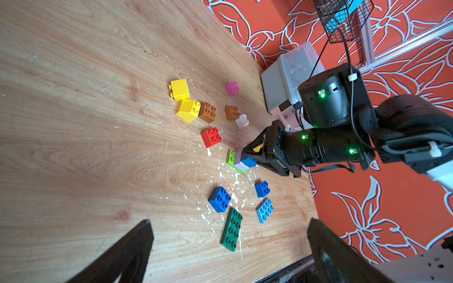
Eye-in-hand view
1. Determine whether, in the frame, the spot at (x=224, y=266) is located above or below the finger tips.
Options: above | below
below
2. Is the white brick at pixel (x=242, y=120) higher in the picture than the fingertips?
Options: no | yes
yes
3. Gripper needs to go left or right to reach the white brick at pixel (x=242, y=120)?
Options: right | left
right
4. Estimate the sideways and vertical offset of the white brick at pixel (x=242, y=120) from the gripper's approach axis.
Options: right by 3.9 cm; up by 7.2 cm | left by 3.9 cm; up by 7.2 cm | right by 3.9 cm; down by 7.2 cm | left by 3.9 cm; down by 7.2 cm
right by 3.9 cm; down by 7.2 cm
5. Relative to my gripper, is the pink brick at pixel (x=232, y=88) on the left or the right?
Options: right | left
right
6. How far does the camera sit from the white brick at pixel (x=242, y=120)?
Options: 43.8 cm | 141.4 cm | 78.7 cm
43.8 cm
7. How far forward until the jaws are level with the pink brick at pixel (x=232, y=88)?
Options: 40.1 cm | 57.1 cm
40.1 cm
